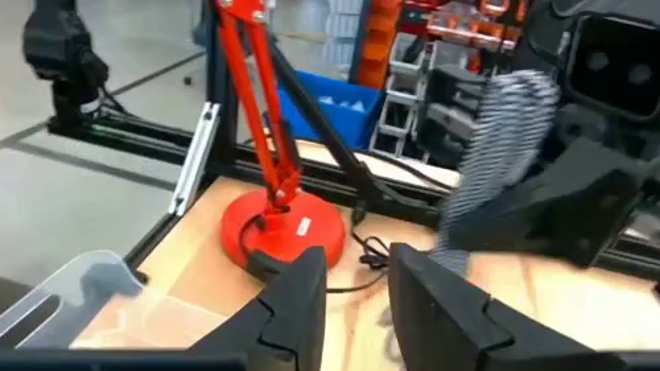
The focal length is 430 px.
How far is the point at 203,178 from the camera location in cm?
59.4

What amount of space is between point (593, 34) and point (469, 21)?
200.7 centimetres

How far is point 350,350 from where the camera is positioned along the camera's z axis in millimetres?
389

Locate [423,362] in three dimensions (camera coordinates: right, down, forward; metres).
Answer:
(0.017, 0.033, 0.080)

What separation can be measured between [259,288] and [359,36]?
7.617ft

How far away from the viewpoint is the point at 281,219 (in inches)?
19.14

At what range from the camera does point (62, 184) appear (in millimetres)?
1986

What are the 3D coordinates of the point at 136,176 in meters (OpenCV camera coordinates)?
(-0.997, -0.047, 2.144)

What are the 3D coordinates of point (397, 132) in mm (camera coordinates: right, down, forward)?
(356, -279, 2270)

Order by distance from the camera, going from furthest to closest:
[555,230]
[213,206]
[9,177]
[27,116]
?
[27,116], [9,177], [213,206], [555,230]

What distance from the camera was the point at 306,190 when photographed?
59.4 centimetres

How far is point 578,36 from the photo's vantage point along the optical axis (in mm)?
193

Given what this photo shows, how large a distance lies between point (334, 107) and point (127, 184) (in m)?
1.155

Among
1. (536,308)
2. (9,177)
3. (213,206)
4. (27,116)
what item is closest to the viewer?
(536,308)

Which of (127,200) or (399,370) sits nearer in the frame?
(399,370)

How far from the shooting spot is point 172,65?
11.237 ft

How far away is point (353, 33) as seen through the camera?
260.0 cm

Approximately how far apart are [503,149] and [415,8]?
82.47 inches

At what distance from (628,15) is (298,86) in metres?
0.385

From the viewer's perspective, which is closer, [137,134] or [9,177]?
[137,134]

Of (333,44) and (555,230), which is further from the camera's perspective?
(333,44)

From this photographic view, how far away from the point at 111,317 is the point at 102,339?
25 millimetres

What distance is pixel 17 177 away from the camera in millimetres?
1971
